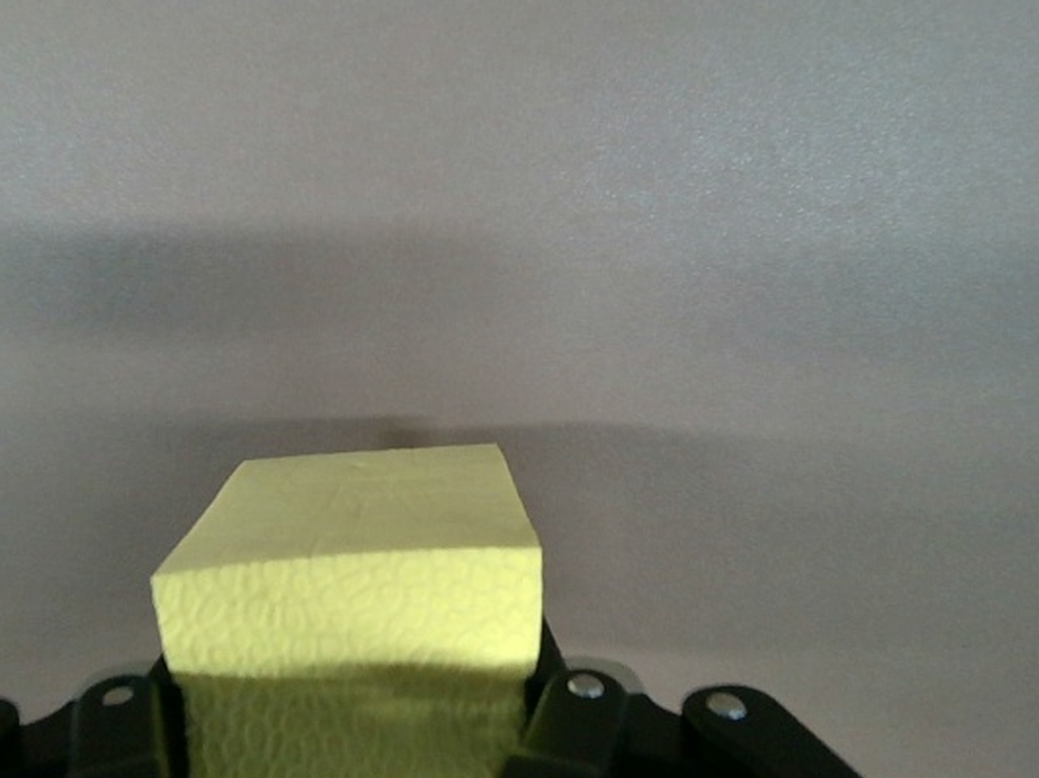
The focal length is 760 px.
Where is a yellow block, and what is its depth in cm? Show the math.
Position in the image: (349, 599)
Edges: (158, 623), (540, 623)
Size in pixels = 540 - 158 = 382 px
True size ≈ 6.0 cm
Depth = focal length * true size / size in pixels = 760 * 6.0 / 382 = 11.9 cm
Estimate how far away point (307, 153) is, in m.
0.211
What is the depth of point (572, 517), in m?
0.220
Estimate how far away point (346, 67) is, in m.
0.207
